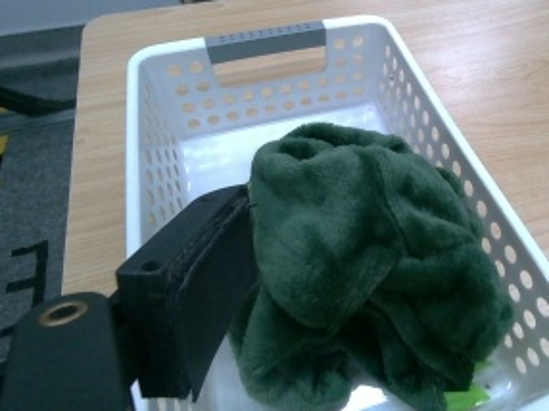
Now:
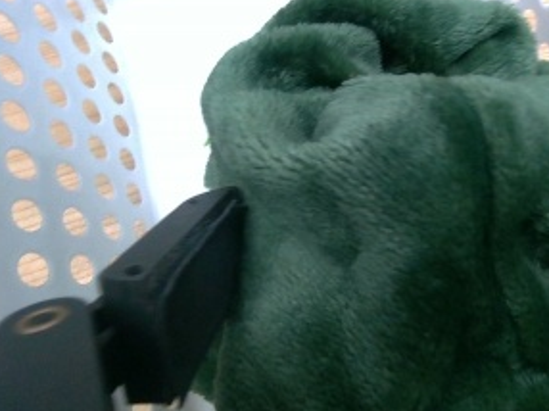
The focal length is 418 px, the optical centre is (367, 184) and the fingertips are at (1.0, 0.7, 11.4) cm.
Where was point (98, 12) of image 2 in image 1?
[173, 144]
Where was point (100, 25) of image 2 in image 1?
[173, 151]
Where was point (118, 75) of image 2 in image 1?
[179, 177]
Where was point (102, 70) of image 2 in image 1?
[173, 172]
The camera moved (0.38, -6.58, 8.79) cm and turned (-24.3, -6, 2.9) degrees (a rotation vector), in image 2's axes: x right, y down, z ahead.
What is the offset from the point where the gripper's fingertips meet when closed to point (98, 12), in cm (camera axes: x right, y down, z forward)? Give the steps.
In image 1: (173, 144)
Lens distortion: small
With the camera's turn undone = (173, 144) rotated by (24.3, 6, -2.9) degrees = (196, -38)
Parallax in x = 196 − 98 = 98 px
Pixels from centre = 196 − 367 = -171 px
Depth = (focal length × move right − pixels from centre × move ahead) ÷ parallax = (418 × 0.38 − (-171) × 8.79) ÷ 98 = (158.84 − (-1503.09)) ÷ 98 = 1661.93 ÷ 98 = 17.0 cm
Right of the camera = (x − centre x) × depth ÷ focal length = (98 − 367) × 17.0 ÷ 418 = -10.9 cm
Down from the camera = (y − centre y) × depth ÷ focal length = (12 − 184) × 17.0 ÷ 418 = -7.0 cm
From the fingertips = (right, down, depth) − fingertips = (-10.9, -7.0, 17.0) − (1.0, 0.7, 11.4) = (-11.9, -7.7, 5.6) cm
Would closing now pinch that exact spot? no
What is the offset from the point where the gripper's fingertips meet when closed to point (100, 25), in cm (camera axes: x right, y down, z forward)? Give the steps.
In image 1: (173, 151)
Lens distortion: small
With the camera's turn undone = (173, 151) rotated by (24.3, 6, -2.9) degrees = (197, -29)
Parallax in x = 197 − 100 = 97 px
Pixels from centre = 197 − 367 = -170 px
Depth = (focal length × move right − pixels from centre × move ahead) ÷ parallax = (418 × 0.38 − (-170) × 8.79) ÷ 97 = (158.84 − (-1494.3)) ÷ 97 = 1653.14 ÷ 97 = 17.0 cm
Right of the camera = (x − centre x) × depth ÷ focal length = (100 − 367) × 17.0 ÷ 418 = -10.9 cm
Down from the camera = (y − centre y) × depth ÷ focal length = (25 − 184) × 17.0 ÷ 418 = -6.5 cm
From the fingertips = (right, down, depth) − fingertips = (-10.9, -6.5, 17.0) − (1.0, 0.7, 11.4) = (-11.9, -7.2, 5.6) cm
Would closing now pinch that exact spot? no
